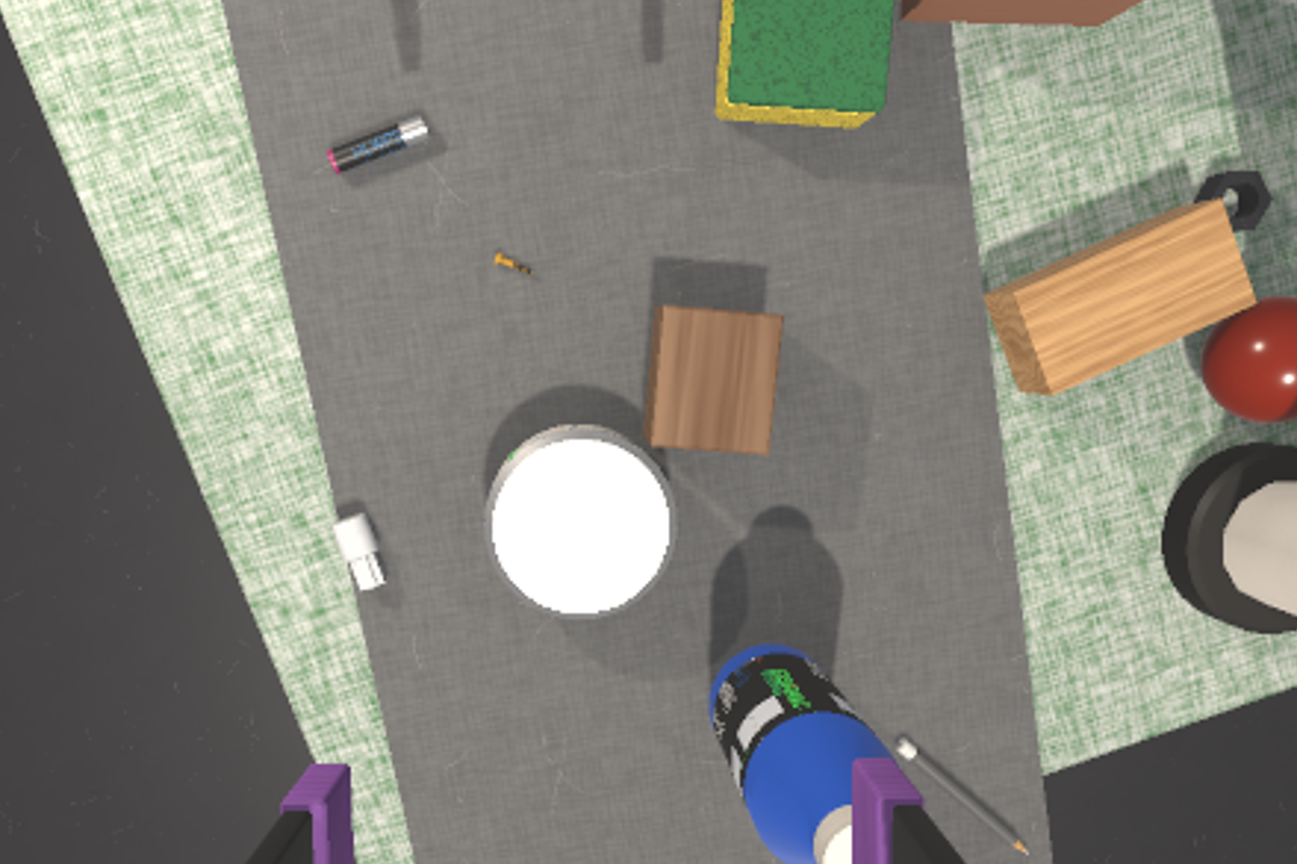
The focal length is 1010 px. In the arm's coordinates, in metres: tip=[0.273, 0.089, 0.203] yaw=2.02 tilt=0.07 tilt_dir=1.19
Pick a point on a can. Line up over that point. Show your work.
Can: pixel (579, 523)
Where the gripper would land: (567, 520)
Error right in the picture: about 0.005 m
Error up in the picture: about -0.001 m
Picture right, in the arm's axes = (cos(yaw), sin(yaw)) = (cos(2.02), sin(2.02)) = (-0.434, 0.901)
Picture up, in the arm's axes = (-sin(yaw), cos(yaw)) = (-0.901, -0.434)
Move = error right * picture right + error up * picture up = 0.005 * (-0.434, 0.901) + (-0.001) * (-0.901, -0.434) = (-0.001, 0.005) m
Goal = tip + move = (0.273, 0.089) + (-0.001, 0.005) = (0.272, 0.094) m
Length of the move = sqrt((-0.001)^2 + 0.005^2) = 0.005 m
Lined up before moving (within 0.02 m)? 0.005 < 0.02, so yes
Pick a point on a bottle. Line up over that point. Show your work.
Bottle: pixel (794, 756)
Where the gripper would land: (567, 520)
Error right in the picture: about 0.083 m
Error up in the picture: about -0.078 m
Picture right, in the arm's axes = (cos(yaw), sin(yaw)) = (cos(2.02), sin(2.02)) = (-0.434, 0.901)
Picture up, in the arm's axes = (-sin(yaw), cos(yaw)) = (-0.901, -0.434)
Move = error right * picture right + error up * picture up = 0.083 * (-0.434, 0.901) + (-0.078) * (-0.901, -0.434) = (0.034, 0.109) m
Goal = tip + move = (0.273, 0.089) + (0.034, 0.109) = (0.307, 0.198) m
Length of the move = sqrt(0.034^2 + 0.109^2) = 0.114 m
Lined up before moving (within 0.02 m)? 0.114 >= 0.02, so no
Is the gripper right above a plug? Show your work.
Plug: pixel (361, 549)
Where the gripper would land: (567, 520)
Error right in the picture: about -0.093 m
Error up in the picture: about -0.016 m
Picture right, in the arm's axes = (cos(yaw), sin(yaw)) = (cos(2.02), sin(2.02)) = (-0.434, 0.901)
Picture up, in the arm's axes = (-sin(yaw), cos(yaw)) = (-0.901, -0.434)
Move = error right * picture right + error up * picture up = -0.093 * (-0.434, 0.901) + (-0.016) * (-0.901, -0.434) = (0.055, -0.077) m
Goal = tip + move = (0.273, 0.089) + (0.055, -0.077) = (0.328, 0.012) m
Length of the move = sqrt(0.055^2 + (-0.077)^2) = 0.095 m
Lined up (within 0.02 m)? 0.095 >= 0.02, so no
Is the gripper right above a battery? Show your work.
Battery: pixel (378, 143)
Where the gripper would land: (567, 520)
Error right in the picture: about -0.079 m
Error up in the picture: about 0.163 m
Picture right, in the arm's axes = (cos(yaw), sin(yaw)) = (cos(2.02), sin(2.02)) = (-0.434, 0.901)
Picture up, in the arm's axes = (-sin(yaw), cos(yaw)) = (-0.901, -0.434)
Move = error right * picture right + error up * picture up = -0.079 * (-0.434, 0.901) + 0.163 * (-0.901, -0.434) = (-0.113, -0.142) m
Goal = tip + move = (0.273, 0.089) + (-0.113, -0.142) = (0.160, -0.053) m
Length of the move = sqrt((-0.113)^2 + (-0.142)^2) = 0.181 m
Lined up (within 0.02 m)? 0.181 >= 0.02, so no
